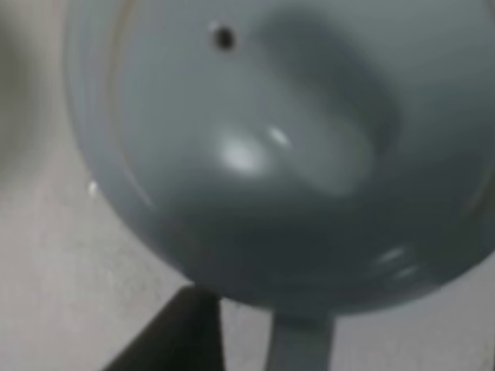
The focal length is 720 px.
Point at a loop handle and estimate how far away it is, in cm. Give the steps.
Position in the image: (295, 366)
Endpoints: (266, 362), (328, 367)
Apparent size = √((328 − 266)² + (367 − 362)²) = 62 px
Actual size ≈ 1.5 cm
Distance from the camera = focal length × actual size ÷ apparent size = 720 × 1.5 ÷ 62 = 17.4 cm
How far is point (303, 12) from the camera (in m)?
0.144
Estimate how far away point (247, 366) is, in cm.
17.3
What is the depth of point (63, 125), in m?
0.162
